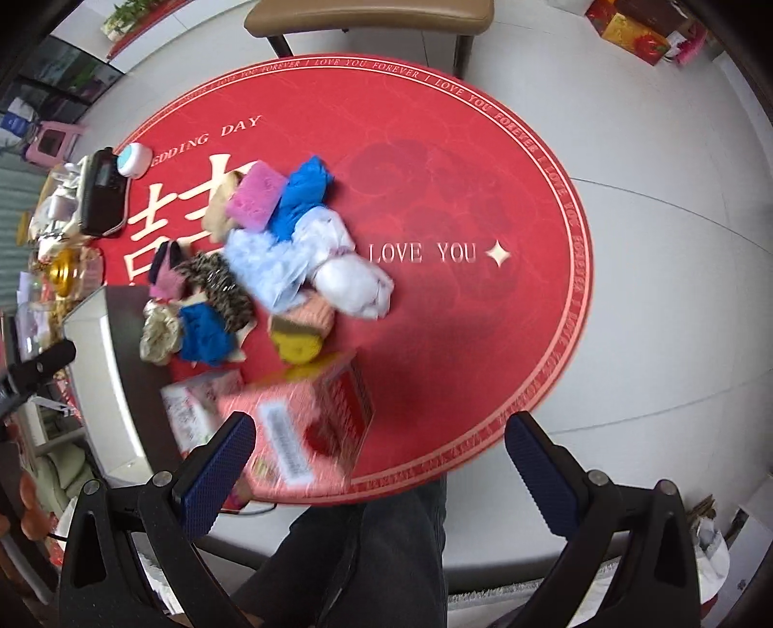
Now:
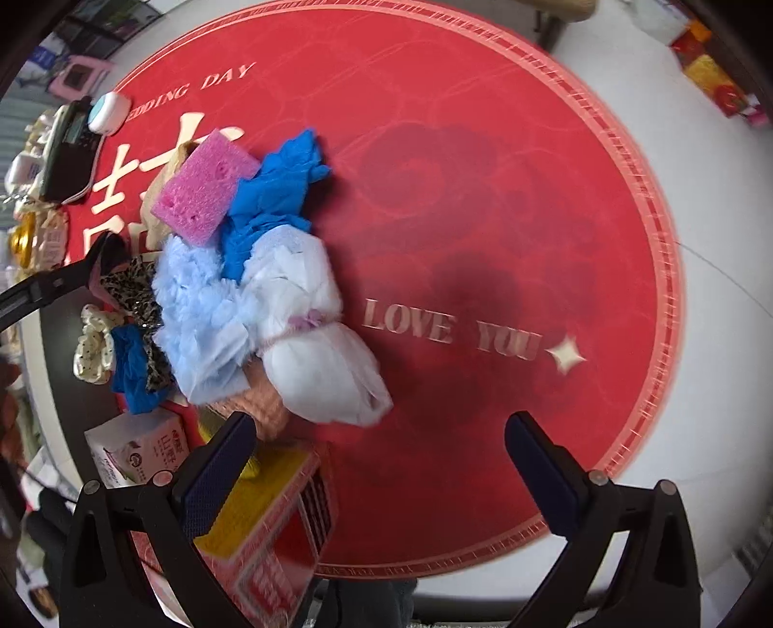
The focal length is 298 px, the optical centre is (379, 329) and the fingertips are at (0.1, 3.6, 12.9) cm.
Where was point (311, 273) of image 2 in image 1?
[336, 229]
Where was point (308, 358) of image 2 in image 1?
[344, 268]
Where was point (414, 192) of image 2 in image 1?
[384, 181]
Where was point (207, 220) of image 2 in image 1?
[264, 213]
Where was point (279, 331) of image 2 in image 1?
[325, 257]
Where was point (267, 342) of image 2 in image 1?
[318, 265]
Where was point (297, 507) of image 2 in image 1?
[348, 369]
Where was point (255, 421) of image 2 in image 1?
[313, 321]
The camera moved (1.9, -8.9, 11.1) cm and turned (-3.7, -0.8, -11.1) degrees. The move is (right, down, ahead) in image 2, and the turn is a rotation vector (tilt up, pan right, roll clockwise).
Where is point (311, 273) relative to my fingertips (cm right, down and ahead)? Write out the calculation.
In image 1: (336, 229)
Lens distortion: too large to triangulate
Depth ≈ 15.0 cm
Right of the camera = (x − centre x) × depth ÷ focal length = (311 − 379) × 15.0 ÷ 298 = -3.4 cm
Down from the camera = (y − centre y) × depth ÷ focal length = (273 − 329) × 15.0 ÷ 298 = -2.8 cm
From the fingertips = (right, down, depth) − fingertips = (-3.4, -2.8, 15.0) − (0.1, 3.6, 12.9) = (-3.5, -6.4, 2.1) cm
Between the fingers? no
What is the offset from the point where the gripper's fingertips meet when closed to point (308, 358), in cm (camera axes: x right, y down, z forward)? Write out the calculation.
In image 1: (344, 268)
Lens distortion: small
Without the rotation = (344, 268) rotated by (3.7, 0.8, 11.1) degrees = (362, 243)
Shift in y = 243 − 358 = -115 px
Pixels from centre = 243 − 329 = -86 px
Depth = (focal length × move down − pixels from centre × move ahead) ÷ shift = (298 × (-8.9) − (-86) × 11.1) ÷ (-115) = (-2652.2 − (-954.6)) ÷ (-115) = -1697.6 ÷ (-115) = 14.8 cm
Right of the camera = (x − centre x) × depth ÷ focal length = (308 − 379) × 14.8 ÷ 298 = -3.5 cm
Down from the camera = (y − centre y) × depth ÷ focal length = (358 − 329) × 14.8 ÷ 298 = 1.4 cm
From the fingertips = (right, down, depth) − fingertips = (-3.5, 1.4, 14.8) − (0.1, 3.6, 12.9) = (-3.6, -2.2, 1.9) cm
Between the fingers? no
